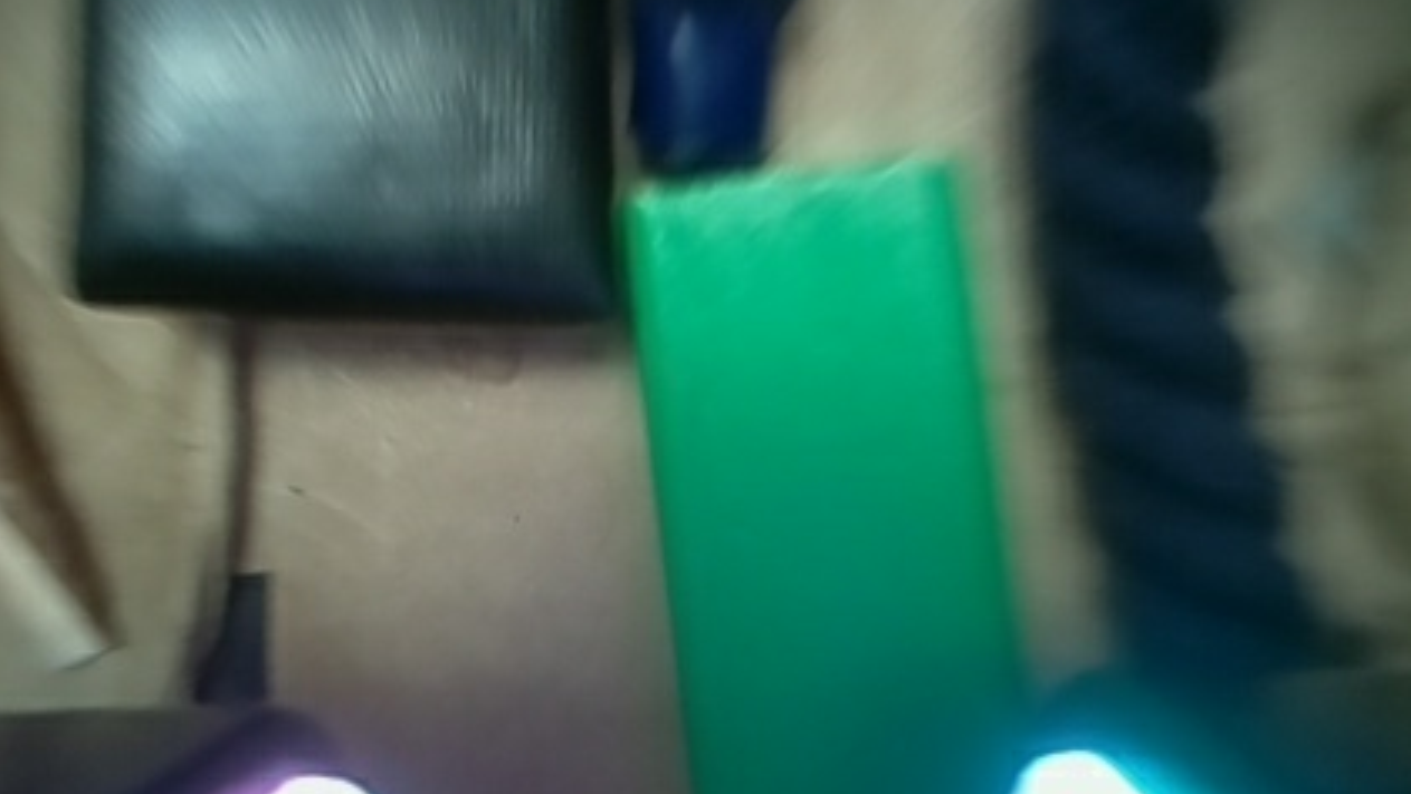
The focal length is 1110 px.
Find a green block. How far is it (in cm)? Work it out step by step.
Pixel: (849, 675)
Opposite edges: (665, 550), (998, 510)
Size in pixels = √((998 − 665)² + (550 − 510)²) = 335 px
Actual size ≈ 2.9 cm
Distance from the camera = focal length × actual size ÷ size in pixels = 1110 × 2.9 ÷ 335 = 9.6 cm
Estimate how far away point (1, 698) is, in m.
0.107
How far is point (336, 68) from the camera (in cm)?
9.0
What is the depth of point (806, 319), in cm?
9.5
